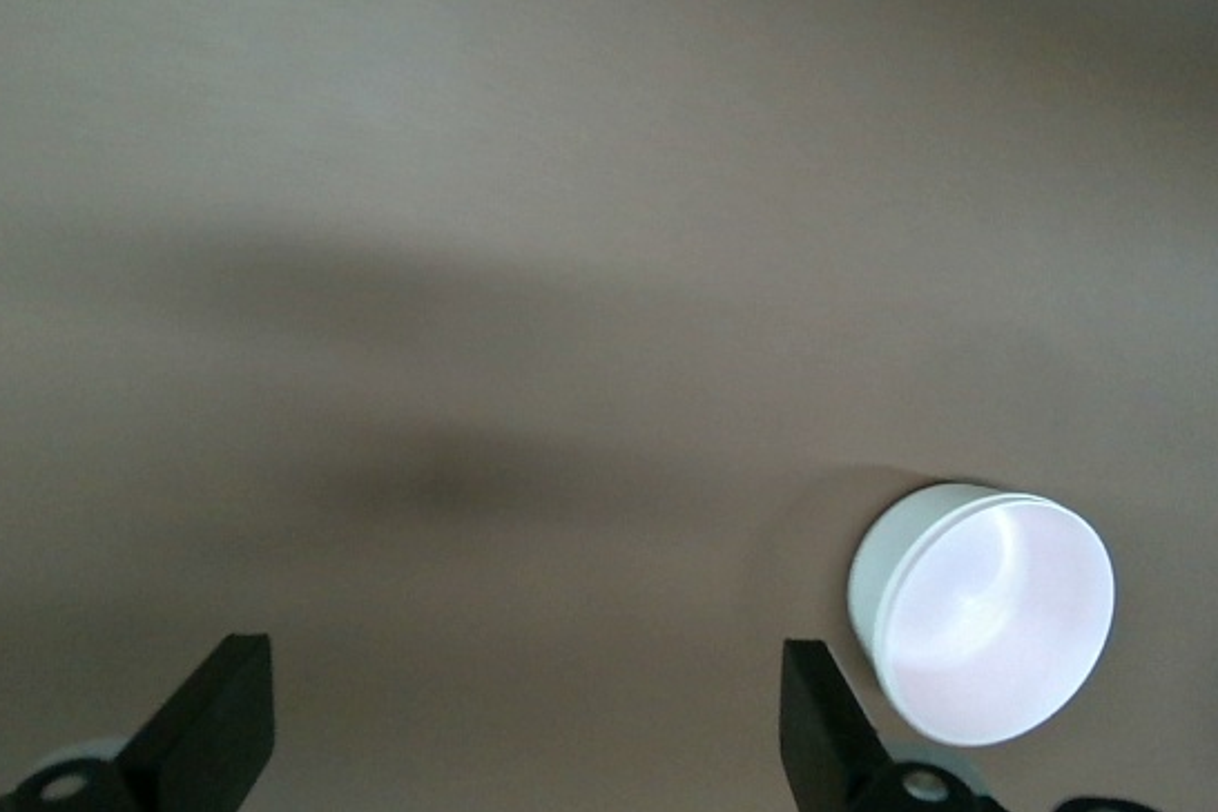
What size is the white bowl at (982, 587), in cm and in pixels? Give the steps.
Real span ≈ 12.5 cm
Edge pixels: (874, 659), (1103, 545)
Span in the image = sqrt((1103 - 874)^2 + (659 - 545)^2) = 256 px
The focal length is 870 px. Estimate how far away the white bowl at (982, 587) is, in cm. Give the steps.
Distance = focal length * real span / span in the image = 870 * 12.5 / 256 = 42.5 cm
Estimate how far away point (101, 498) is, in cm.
33.8
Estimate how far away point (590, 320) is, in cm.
36.8
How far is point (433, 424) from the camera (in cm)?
36.1
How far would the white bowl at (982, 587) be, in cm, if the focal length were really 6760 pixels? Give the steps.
Distance = focal length * real span / span in the image = 6760 * 12.5 / 256 = 330.1 cm
